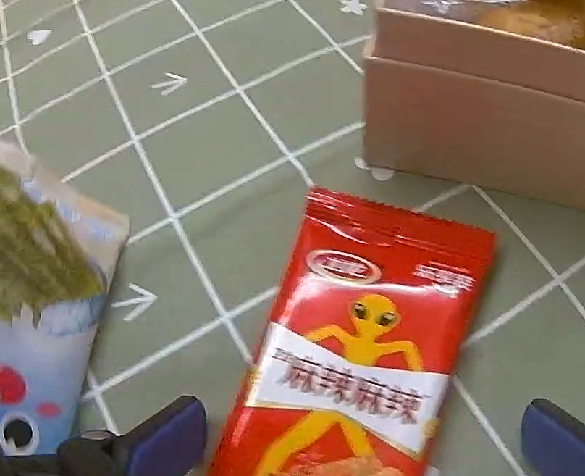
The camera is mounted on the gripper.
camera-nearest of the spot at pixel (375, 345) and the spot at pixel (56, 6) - The spot at pixel (375, 345).
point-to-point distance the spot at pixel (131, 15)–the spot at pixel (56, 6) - 0.067 meters.
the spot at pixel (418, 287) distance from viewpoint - 0.161 meters.
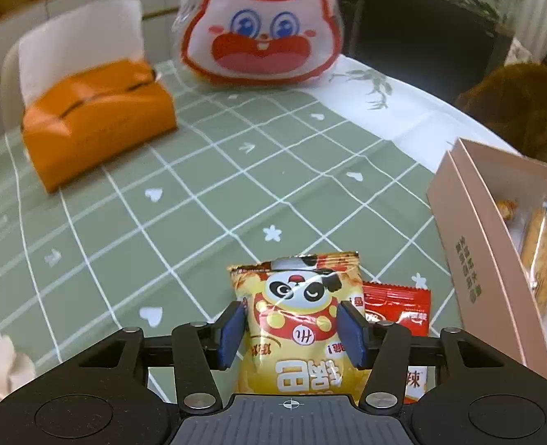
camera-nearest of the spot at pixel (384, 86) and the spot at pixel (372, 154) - The spot at pixel (372, 154).
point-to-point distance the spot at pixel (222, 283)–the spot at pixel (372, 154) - 0.194 meters.
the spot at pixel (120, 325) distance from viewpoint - 0.169 meters.
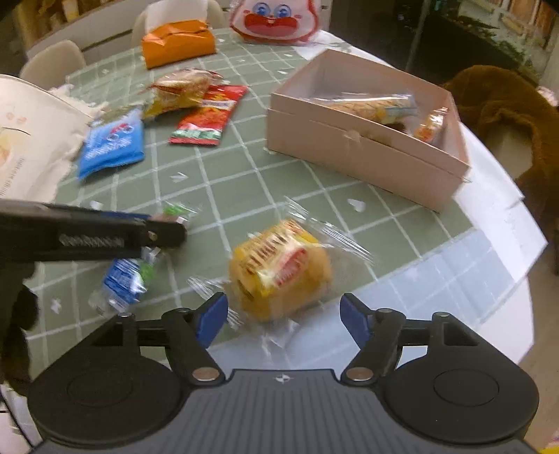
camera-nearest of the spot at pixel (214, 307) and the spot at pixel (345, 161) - The spot at pixel (214, 307).
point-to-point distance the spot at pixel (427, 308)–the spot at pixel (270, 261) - 0.140 meters.
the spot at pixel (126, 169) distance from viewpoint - 0.250 meters.
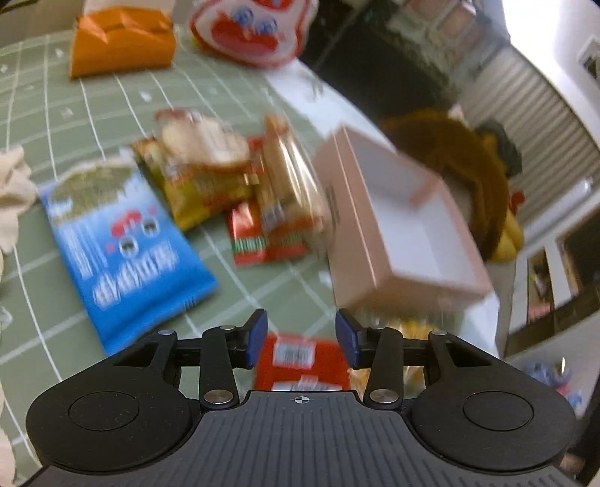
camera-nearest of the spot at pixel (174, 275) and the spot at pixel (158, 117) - The spot at pixel (174, 275).
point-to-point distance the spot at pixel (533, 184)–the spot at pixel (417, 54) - 3.159 meters.
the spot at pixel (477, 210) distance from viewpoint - 0.622 meters.
